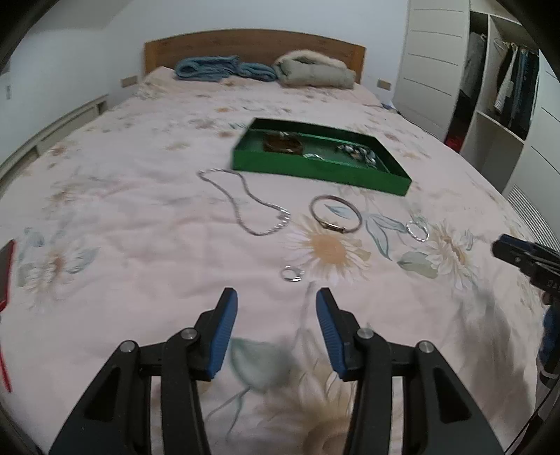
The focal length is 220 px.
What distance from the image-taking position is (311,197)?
0.285 meters

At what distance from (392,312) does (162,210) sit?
0.931 ft

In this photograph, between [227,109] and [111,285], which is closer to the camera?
[111,285]

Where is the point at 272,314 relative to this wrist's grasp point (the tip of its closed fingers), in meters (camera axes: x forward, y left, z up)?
(0.038, 0.004, -0.029)

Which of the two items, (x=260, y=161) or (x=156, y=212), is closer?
(x=156, y=212)

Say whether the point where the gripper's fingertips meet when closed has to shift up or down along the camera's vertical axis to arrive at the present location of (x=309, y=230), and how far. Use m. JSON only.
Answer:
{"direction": "up", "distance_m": 0.041}

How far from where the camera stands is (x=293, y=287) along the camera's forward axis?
18.7 centimetres

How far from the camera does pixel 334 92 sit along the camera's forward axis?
3.676 ft

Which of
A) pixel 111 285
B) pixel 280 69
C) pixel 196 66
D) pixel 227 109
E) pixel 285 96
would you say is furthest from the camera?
pixel 280 69

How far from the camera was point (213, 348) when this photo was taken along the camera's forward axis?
0.071m

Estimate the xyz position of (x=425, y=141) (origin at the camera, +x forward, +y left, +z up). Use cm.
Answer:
(67.2, -61.3, 38.9)

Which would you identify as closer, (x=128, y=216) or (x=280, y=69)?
(x=128, y=216)

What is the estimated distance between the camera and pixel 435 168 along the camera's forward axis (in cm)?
44.3

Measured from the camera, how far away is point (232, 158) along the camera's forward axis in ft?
1.007

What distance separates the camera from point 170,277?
0.184m

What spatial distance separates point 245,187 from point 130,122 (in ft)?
2.240

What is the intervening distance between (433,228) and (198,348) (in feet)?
1.110

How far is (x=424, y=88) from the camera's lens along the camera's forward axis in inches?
48.37

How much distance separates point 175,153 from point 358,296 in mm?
393

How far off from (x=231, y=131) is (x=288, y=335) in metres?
0.454

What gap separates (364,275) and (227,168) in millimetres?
252

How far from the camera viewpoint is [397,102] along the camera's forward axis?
1.642 metres

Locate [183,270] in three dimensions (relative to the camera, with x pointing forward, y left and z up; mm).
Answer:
(190, 90, -33)

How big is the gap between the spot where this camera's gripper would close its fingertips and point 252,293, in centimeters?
5.7

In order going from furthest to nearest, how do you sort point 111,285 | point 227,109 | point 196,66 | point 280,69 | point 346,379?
point 280,69 > point 196,66 > point 227,109 > point 111,285 > point 346,379

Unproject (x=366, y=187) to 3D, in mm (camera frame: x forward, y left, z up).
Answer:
(320, -144, 79)

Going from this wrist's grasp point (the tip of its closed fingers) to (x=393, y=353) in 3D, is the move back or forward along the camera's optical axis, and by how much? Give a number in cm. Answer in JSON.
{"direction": "back", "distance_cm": 6.4}
